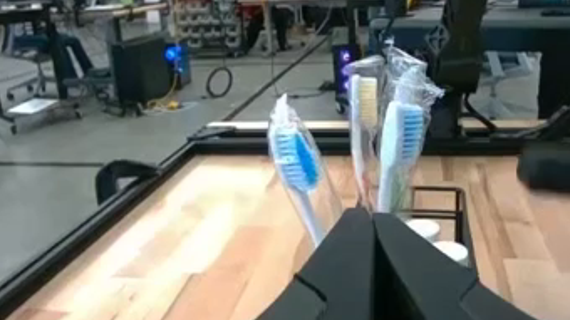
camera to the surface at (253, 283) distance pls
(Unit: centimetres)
54.3 cm or so.
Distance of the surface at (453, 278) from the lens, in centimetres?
Somewhere near 7.4 cm.
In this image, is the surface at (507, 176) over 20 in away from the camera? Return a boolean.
true
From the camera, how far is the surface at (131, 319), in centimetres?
I'd estimate 50.4 cm.
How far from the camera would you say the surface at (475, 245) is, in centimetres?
Depth: 57.8 cm.
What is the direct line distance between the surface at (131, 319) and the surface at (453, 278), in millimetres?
Best guess: 477 mm.
